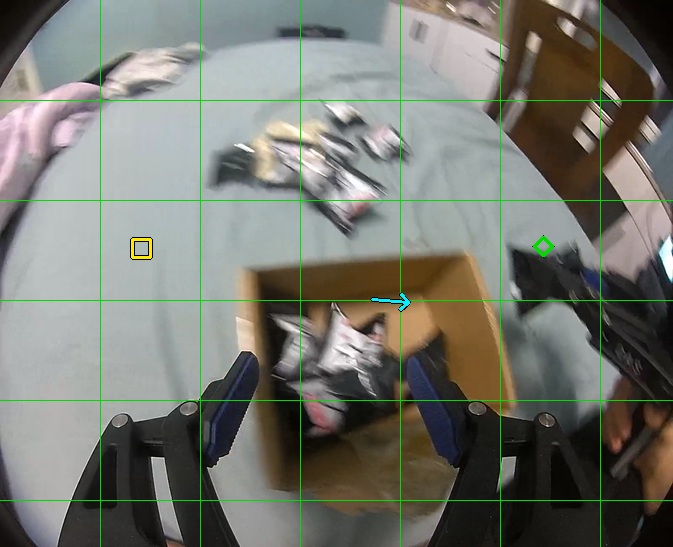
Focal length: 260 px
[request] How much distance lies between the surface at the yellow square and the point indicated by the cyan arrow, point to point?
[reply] Close to 280 mm.
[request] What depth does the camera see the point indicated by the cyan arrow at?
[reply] Approximately 239 mm.
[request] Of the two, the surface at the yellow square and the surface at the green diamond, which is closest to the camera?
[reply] I'd say the surface at the yellow square.
